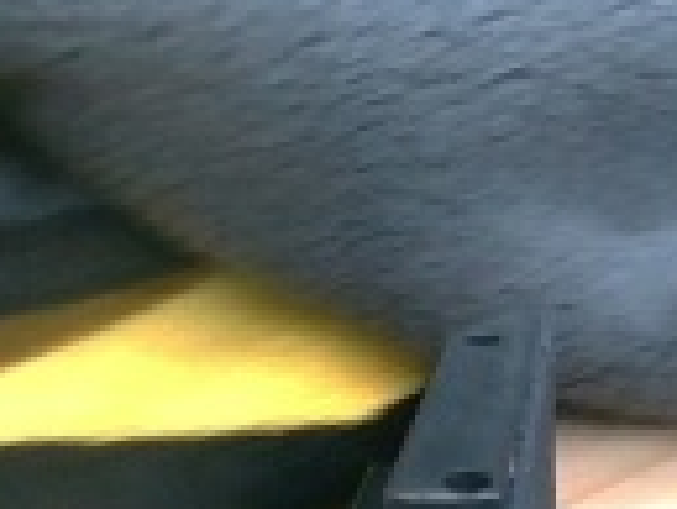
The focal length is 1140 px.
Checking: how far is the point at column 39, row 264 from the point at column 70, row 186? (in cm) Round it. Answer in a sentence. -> The actual distance between the point at column 39, row 264 and the point at column 70, row 186 is close to 1 cm.
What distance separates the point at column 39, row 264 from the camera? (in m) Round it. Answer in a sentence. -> The distance between the lens and the point at column 39, row 264 is 0.13 m.
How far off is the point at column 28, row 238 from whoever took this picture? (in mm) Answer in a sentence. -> Relative to the camera, the point at column 28, row 238 sits at a depth of 132 mm.
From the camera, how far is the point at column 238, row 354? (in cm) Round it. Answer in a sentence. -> Seen from the camera, the point at column 238, row 354 lies at a depth of 13 cm.
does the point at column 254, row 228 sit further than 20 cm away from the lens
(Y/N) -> N.
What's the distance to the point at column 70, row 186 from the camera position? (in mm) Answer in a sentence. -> In this image, the depth of the point at column 70, row 186 is roughly 134 mm.
